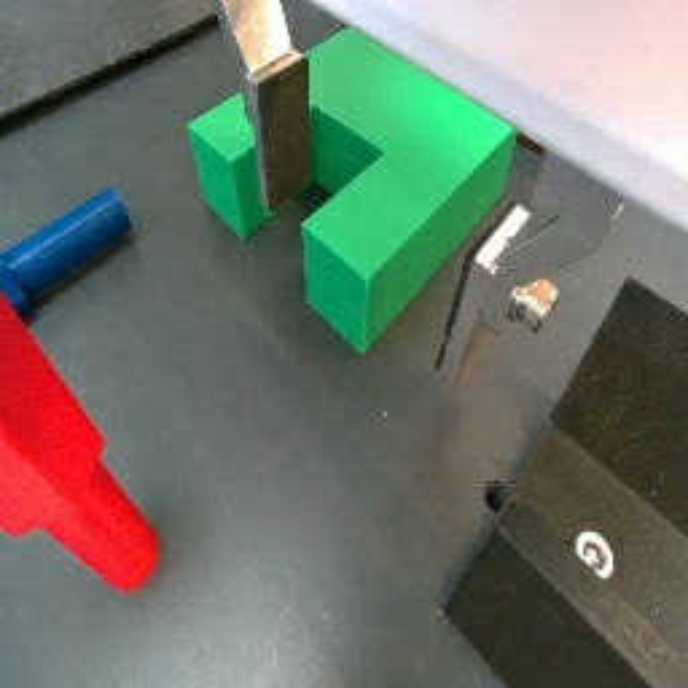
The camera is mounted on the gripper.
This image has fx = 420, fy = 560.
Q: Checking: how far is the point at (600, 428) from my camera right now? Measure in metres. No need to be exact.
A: 0.13
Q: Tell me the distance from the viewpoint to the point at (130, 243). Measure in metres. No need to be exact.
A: 0.18
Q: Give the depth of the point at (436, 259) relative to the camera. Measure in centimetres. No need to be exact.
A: 17
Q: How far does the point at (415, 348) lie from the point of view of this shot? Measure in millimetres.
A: 158
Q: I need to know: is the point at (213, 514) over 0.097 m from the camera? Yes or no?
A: Yes
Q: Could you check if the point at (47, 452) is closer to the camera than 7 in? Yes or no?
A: Yes
